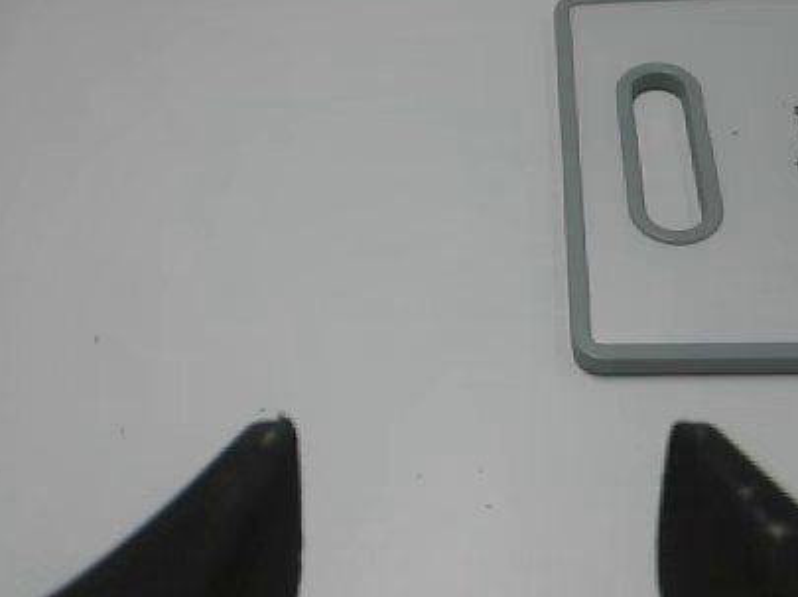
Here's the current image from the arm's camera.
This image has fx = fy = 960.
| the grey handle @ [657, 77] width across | 4.1 centimeters |
